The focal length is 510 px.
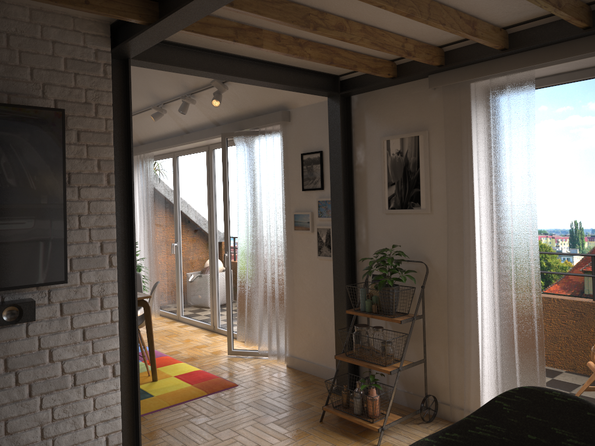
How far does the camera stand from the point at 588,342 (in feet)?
10.0

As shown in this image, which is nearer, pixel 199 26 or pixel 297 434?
pixel 199 26

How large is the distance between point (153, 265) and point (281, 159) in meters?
3.02

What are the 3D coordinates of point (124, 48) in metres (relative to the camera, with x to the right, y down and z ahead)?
(-0.91, -0.80, 2.70)

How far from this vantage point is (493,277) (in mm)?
3243

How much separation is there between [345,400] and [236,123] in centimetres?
291

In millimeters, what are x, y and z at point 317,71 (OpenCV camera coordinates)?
(150, -973, 3851)

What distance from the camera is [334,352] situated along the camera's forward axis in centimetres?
434

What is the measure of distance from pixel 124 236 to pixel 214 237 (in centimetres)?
324

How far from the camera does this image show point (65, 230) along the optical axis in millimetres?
2468

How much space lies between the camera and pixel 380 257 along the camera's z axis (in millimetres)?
3578

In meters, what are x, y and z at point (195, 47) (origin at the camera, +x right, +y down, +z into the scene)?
(-0.63, -0.95, 3.18)

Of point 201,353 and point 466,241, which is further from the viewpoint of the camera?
point 201,353

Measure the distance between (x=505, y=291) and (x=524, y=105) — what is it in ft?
3.69

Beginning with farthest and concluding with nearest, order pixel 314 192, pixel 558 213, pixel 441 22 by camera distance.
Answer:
pixel 314 192 > pixel 558 213 > pixel 441 22

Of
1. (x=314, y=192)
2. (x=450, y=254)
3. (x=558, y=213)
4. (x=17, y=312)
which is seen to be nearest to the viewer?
(x=17, y=312)

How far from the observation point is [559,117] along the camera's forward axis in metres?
3.16

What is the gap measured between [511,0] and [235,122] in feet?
10.3

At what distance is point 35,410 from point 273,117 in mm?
3084

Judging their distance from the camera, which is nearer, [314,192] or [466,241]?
[466,241]

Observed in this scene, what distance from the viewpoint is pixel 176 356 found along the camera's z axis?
5201mm

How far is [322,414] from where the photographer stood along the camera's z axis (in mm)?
3560

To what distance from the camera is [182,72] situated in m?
3.21
